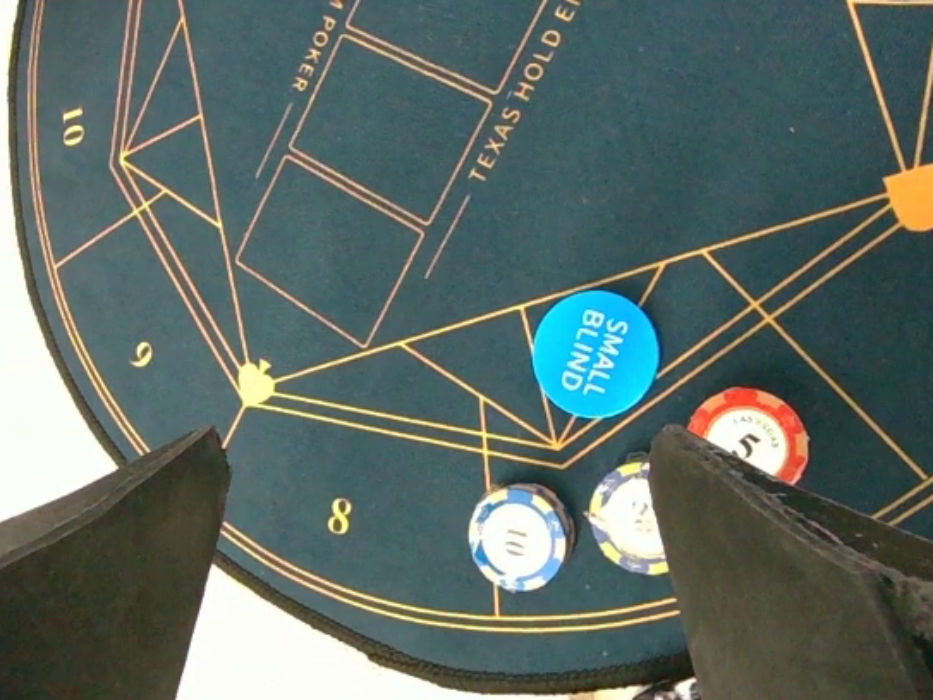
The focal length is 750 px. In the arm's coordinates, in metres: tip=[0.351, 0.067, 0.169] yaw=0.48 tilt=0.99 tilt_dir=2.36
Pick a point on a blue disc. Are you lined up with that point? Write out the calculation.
Blue disc: at (597, 350)
Going straight down, the gripper lands at: (611, 414)
Gap right in the picture ≈ -0.006 m
Gap up in the picture ≈ 0.026 m
Picture right, in the arm's axes = (cos(yaw), sin(yaw)) = (cos(0.48), sin(0.48)) = (0.887, 0.462)
Picture up, in the arm's axes = (-sin(yaw), cos(yaw)) = (-0.462, 0.887)
Move = gap right × picture right + gap up × picture up = -0.006 × (0.887, 0.462) + 0.026 × (-0.462, 0.887) = (-0.017, 0.020) m
Goal = tip + move = (0.351, 0.067) + (-0.017, 0.020) = (0.334, 0.087) m
Length of the move = √((-0.017)² + 0.020²) = 0.026 m
Lined up (within 0.02 m)? 0.026 ≥ 0.02, so no
